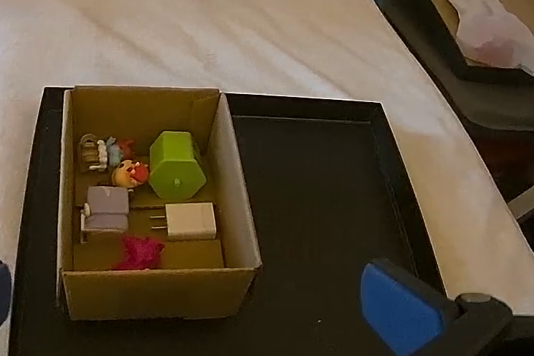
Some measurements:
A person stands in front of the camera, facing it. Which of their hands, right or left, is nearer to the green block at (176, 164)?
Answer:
Right.
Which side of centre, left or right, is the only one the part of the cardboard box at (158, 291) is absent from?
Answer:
Right.
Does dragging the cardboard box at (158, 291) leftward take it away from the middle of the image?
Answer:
Yes.
